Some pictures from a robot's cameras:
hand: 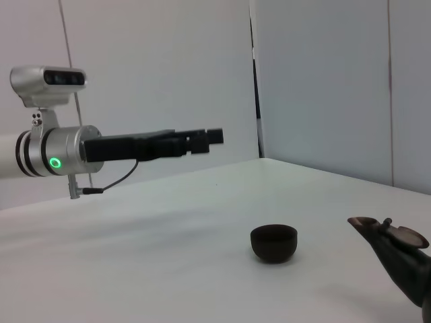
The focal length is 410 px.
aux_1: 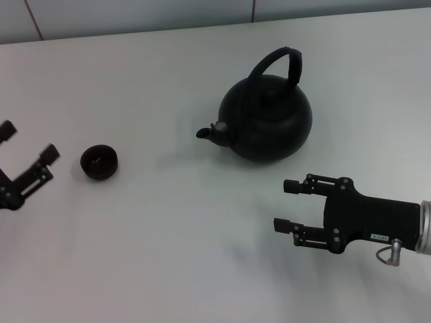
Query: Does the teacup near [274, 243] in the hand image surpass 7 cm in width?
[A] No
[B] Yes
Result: [A]
